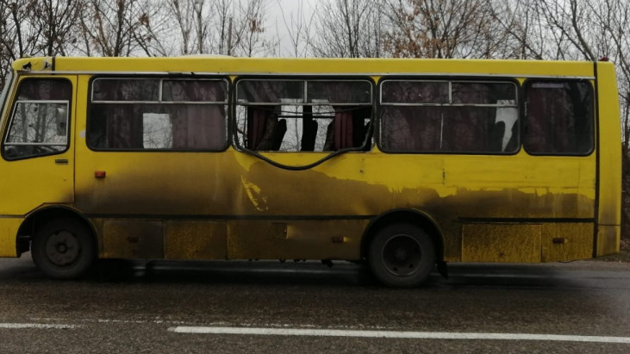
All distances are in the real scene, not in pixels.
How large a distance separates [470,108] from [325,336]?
3.45 meters

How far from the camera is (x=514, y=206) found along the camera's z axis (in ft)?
22.4

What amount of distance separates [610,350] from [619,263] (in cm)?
508

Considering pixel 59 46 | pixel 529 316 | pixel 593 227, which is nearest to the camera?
pixel 529 316

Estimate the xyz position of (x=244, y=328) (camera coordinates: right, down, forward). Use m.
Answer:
(-0.63, 1.35, 5.16)

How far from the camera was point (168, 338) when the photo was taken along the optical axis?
4.81m

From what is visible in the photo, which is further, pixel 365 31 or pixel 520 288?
pixel 365 31

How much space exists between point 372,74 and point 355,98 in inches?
14.2

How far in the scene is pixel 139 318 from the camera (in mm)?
5456

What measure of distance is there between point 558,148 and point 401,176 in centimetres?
194

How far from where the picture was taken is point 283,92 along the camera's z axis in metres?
6.93

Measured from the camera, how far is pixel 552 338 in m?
5.00

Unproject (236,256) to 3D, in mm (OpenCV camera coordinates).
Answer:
(-949, 957, 6960)

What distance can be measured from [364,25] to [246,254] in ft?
36.1

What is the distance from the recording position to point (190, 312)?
5712mm

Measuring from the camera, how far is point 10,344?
15.1 ft

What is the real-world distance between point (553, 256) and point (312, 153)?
313 cm

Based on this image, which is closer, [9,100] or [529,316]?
[529,316]

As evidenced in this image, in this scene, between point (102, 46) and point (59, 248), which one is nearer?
point (59, 248)

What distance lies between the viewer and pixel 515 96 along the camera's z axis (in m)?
6.93

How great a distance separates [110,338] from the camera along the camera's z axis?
4811 millimetres

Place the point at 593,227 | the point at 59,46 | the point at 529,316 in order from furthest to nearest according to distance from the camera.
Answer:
the point at 59,46 > the point at 593,227 > the point at 529,316

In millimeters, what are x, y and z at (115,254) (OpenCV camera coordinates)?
(-2444, 946, 7035)
